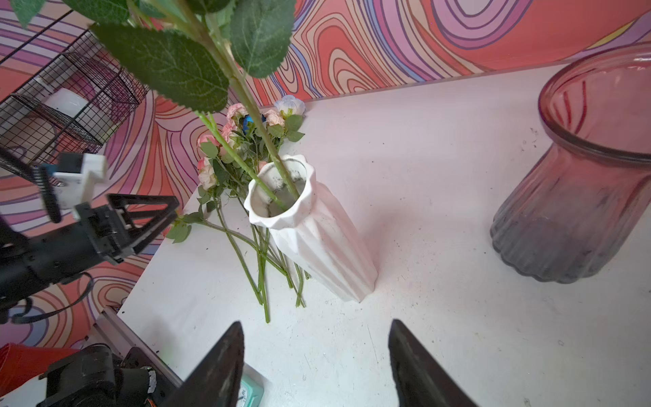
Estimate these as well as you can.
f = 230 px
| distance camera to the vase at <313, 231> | 20.4 centimeters |
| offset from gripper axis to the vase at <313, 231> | 0.3 centimeters to the right, 2.5 centimeters down |
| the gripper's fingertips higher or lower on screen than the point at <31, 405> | higher |
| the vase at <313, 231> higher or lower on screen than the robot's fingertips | higher |
